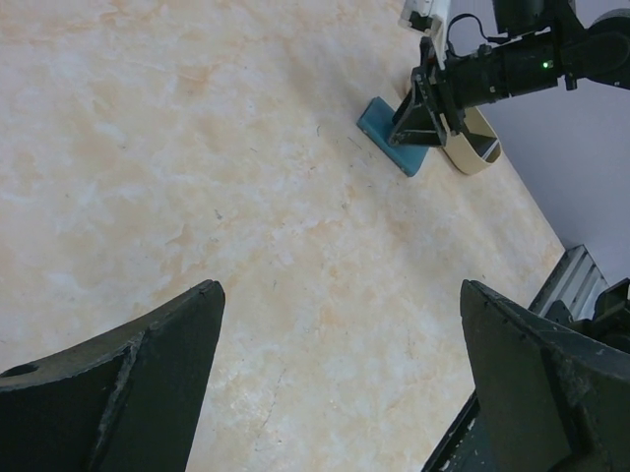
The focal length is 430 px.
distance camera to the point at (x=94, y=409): 8 cm
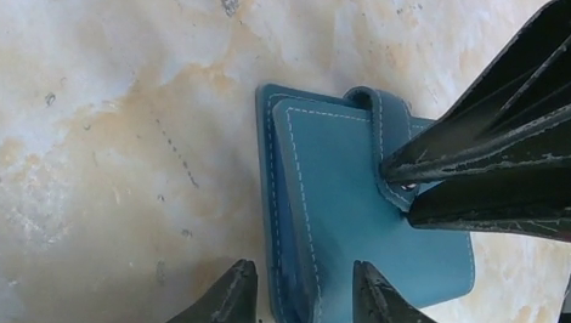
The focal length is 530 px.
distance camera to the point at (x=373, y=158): 18 cm
